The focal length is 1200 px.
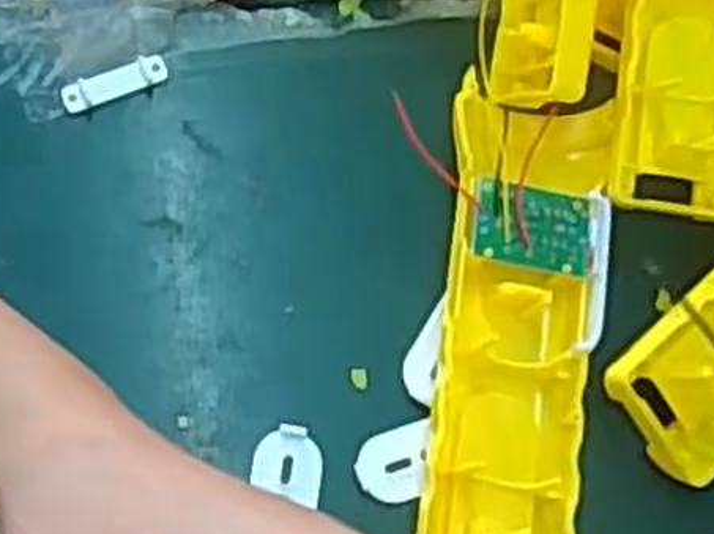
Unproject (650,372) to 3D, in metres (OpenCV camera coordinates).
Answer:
(0.083, 0.030, 0.365)

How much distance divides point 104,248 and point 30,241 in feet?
0.079

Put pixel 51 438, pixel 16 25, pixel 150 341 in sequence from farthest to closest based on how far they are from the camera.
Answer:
pixel 16 25 → pixel 150 341 → pixel 51 438

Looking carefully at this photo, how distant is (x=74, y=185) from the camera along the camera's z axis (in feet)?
1.261

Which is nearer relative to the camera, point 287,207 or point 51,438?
point 51,438

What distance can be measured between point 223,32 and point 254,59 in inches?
0.58

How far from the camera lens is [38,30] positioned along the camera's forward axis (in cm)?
40.3

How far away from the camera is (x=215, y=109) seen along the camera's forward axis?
405 millimetres

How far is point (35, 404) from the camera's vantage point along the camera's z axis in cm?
27.0

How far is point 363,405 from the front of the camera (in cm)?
36.9

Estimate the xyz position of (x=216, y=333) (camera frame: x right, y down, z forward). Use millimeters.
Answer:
(-44, 21, 373)

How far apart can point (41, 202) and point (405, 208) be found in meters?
0.118

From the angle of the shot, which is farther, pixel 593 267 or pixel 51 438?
pixel 593 267

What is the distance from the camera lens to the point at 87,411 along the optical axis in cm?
27.0

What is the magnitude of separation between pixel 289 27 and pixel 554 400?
156 millimetres

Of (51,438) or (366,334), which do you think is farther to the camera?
(366,334)

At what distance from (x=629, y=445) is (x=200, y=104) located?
6.82 inches

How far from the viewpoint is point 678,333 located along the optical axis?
363 millimetres

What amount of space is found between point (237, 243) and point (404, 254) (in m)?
0.053

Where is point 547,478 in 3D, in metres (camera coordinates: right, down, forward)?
(0.052, 0.059, 0.356)

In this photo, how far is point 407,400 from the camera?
37.1 cm

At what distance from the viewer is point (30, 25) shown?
1.324ft

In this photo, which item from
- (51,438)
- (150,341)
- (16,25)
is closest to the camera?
(51,438)
